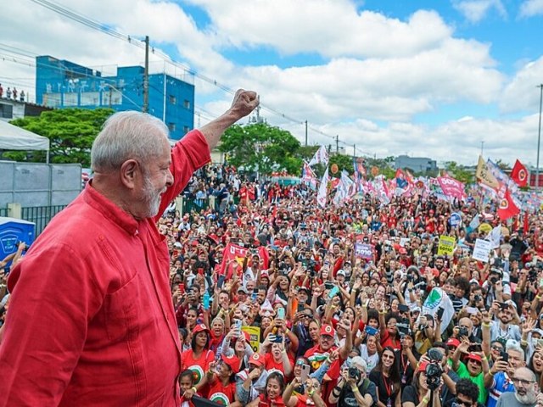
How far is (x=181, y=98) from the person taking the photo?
48.1 metres

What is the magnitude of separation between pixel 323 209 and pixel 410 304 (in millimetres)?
10820

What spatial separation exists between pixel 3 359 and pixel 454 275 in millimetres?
9490

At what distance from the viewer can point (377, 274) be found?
29.2 ft

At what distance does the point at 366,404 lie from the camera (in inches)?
174

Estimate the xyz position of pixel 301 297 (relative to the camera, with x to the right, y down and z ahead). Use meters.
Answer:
(0.48, 1.50, 7.10)

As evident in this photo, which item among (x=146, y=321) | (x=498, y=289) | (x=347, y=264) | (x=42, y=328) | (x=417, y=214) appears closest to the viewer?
(x=42, y=328)

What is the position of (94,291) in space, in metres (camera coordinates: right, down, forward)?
(-0.43, 0.22, 1.09)

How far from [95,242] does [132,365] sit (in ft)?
1.17

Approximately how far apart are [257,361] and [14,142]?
10495 mm

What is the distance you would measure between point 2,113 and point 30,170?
31.0 meters

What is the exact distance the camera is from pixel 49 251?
1.04 metres

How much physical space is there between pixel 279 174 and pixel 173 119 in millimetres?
15633

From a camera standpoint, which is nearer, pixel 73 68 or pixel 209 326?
pixel 209 326

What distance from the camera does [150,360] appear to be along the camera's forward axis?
1.26 m

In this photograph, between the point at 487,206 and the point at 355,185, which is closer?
the point at 355,185

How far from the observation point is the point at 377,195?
22.3 meters

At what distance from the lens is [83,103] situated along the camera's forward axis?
1906 inches

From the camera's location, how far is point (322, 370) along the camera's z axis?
4.88 meters

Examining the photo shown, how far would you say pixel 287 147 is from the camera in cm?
3716

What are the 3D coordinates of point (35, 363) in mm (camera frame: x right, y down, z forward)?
(-528, 358, 995)

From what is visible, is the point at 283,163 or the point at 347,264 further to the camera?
the point at 283,163

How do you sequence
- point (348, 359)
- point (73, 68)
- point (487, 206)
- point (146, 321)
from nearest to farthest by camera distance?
point (146, 321)
point (348, 359)
point (487, 206)
point (73, 68)
